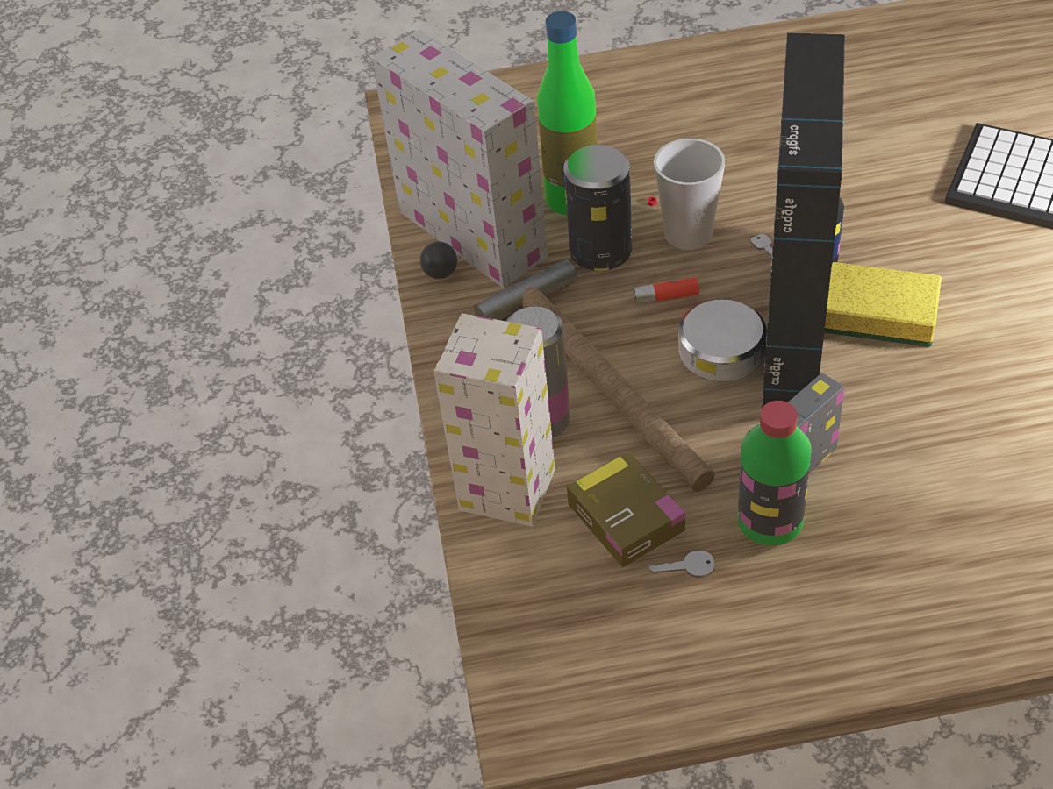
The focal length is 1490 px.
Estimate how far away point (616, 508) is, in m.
1.321
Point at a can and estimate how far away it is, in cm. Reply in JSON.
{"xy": [598, 207], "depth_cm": 148.5}
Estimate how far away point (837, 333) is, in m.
1.473
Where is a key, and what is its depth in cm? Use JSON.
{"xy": [762, 243], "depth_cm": 156.3}
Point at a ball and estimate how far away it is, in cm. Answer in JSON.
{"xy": [439, 259], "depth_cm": 154.0}
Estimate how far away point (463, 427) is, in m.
1.267
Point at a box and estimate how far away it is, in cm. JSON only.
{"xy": [805, 211], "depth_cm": 122.6}
